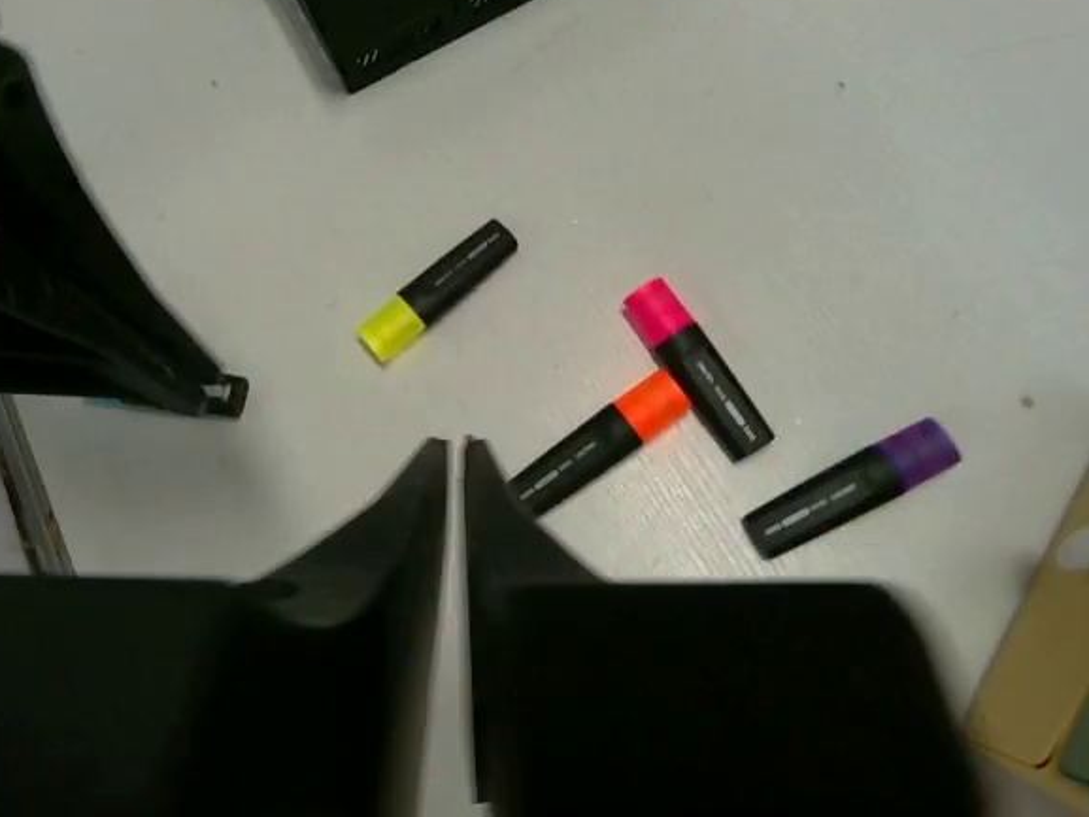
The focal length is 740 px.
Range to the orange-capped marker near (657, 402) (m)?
0.381 m.
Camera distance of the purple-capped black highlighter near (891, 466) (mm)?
353 mm.
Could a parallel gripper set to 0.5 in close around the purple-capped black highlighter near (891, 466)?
No.
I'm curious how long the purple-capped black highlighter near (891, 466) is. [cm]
10.7 cm.
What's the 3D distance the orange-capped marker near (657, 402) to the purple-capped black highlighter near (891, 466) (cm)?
11.4 cm.
